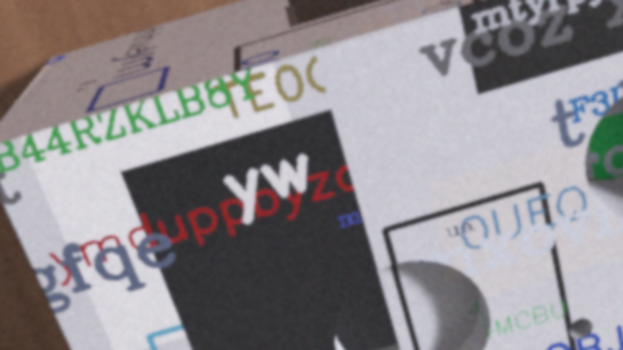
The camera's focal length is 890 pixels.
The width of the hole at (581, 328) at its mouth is 0.4 cm.
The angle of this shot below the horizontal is 68 degrees.
